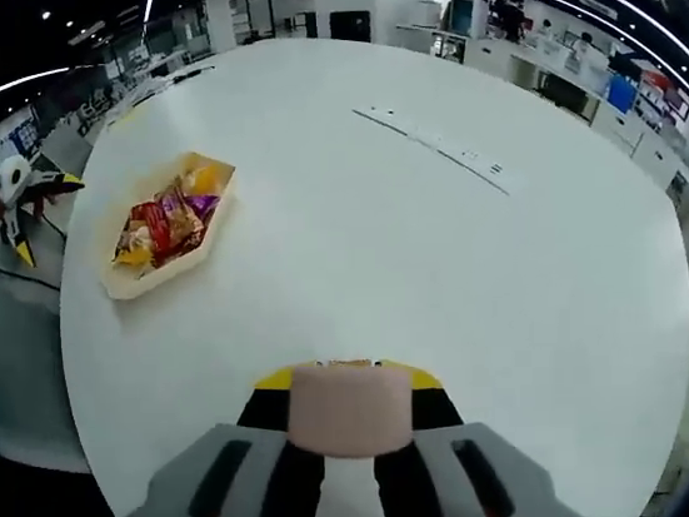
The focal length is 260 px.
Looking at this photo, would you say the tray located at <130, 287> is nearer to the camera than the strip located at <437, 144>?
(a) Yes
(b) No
a
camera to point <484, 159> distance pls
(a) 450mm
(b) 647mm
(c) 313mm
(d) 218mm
c
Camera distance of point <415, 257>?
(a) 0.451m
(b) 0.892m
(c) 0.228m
c
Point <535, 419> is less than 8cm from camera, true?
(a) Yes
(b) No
b
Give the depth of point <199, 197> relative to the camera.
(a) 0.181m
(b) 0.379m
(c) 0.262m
c
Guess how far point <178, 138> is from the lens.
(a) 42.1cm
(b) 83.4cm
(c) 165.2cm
a
